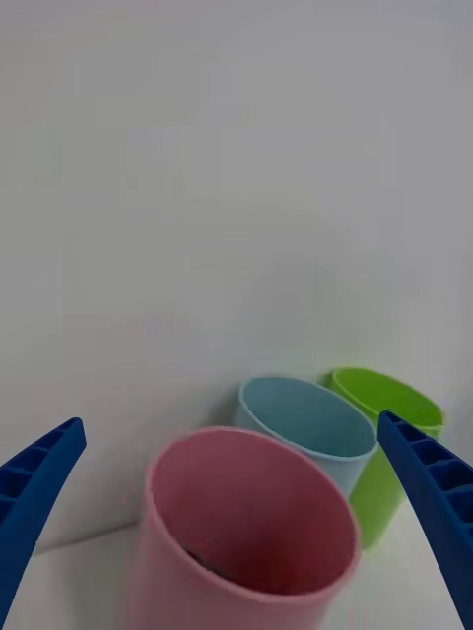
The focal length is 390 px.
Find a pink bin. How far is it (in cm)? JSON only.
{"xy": [247, 536], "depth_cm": 39.8}
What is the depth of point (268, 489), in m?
0.38
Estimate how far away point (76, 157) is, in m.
0.31
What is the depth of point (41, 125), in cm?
28.6
